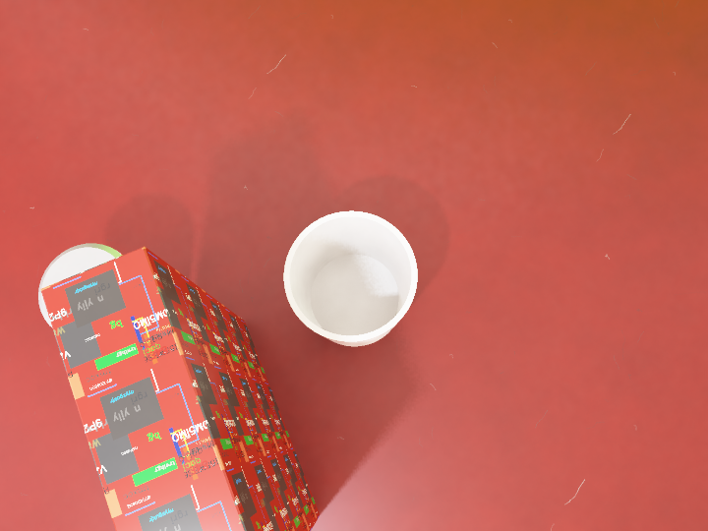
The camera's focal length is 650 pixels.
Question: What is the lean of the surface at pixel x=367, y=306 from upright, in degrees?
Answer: 90

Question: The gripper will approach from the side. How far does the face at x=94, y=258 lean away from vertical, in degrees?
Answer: 90

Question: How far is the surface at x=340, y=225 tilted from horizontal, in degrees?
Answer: 86

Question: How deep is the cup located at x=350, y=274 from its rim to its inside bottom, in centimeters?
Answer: 8.7

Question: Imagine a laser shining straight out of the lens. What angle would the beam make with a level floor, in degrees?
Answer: 76

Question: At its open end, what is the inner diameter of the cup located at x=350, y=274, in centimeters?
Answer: 8.7

